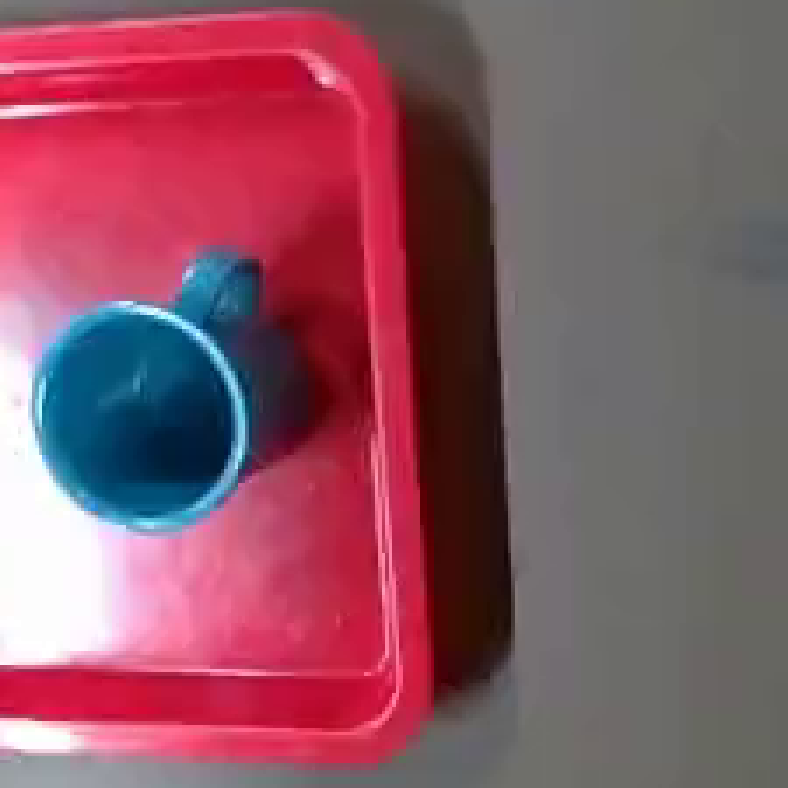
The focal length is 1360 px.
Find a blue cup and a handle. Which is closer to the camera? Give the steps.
Blue cup: pixel (159, 408), depth ≈ 49.2 cm
Handle: pixel (218, 295), depth ≈ 44.0 cm
Depths: 44.0 < 49.2
Closer to the camera: handle
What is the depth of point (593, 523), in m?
0.49
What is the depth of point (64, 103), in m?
0.49
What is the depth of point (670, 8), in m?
0.45
